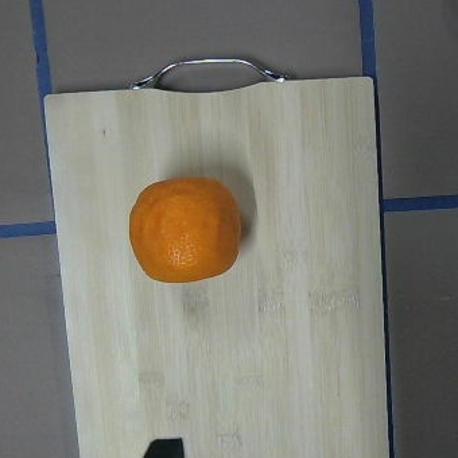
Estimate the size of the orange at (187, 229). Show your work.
Physical span ~ 7.2 cm
Edge pixels: (130, 236), (241, 224)
Span in the image = sqrt((241 - 130)**2 + (236 - 224)**2) = 112 px
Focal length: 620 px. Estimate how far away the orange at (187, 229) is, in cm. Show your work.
Distance from the camera = focal length * physical span / span in the image = 620 * 7.2 / 112 = 39.9 cm
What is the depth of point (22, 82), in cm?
46.4
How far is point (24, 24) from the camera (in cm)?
45.9
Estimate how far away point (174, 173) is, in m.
0.455
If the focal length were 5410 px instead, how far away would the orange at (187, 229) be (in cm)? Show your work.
Distance from the camera = focal length * physical span / span in the image = 5410 * 7.2 / 112 = 347.8 cm
